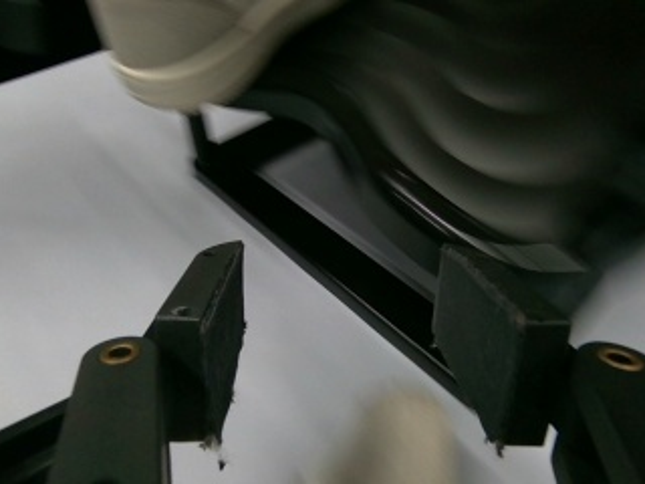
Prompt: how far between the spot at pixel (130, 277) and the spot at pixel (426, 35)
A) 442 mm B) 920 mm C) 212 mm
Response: C

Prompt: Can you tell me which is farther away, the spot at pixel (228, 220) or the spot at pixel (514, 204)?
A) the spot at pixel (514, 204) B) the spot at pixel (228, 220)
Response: B

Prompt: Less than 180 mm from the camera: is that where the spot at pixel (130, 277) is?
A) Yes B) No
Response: B

